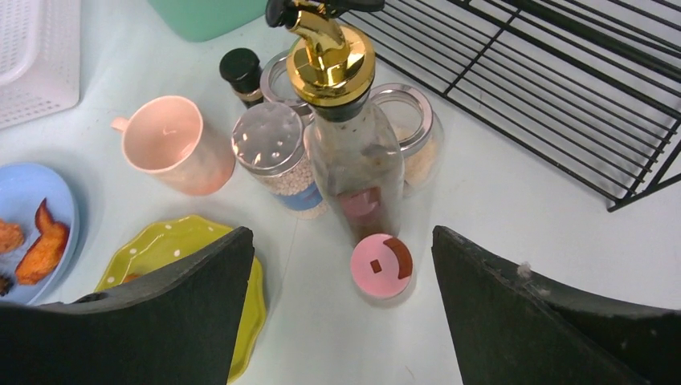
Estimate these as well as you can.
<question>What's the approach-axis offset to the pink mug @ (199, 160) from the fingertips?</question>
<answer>The pink mug: 166 mm.</answer>
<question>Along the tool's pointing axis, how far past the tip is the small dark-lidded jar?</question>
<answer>232 mm or so.</answer>
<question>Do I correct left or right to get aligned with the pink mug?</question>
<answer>Left, as far as I can tell.</answer>
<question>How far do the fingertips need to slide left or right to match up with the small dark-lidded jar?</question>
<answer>Approximately 102 mm left.</answer>
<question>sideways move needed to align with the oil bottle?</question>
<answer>Approximately 4 mm right.</answer>
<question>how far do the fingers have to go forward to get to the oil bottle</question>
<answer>Roughly 46 mm.</answer>
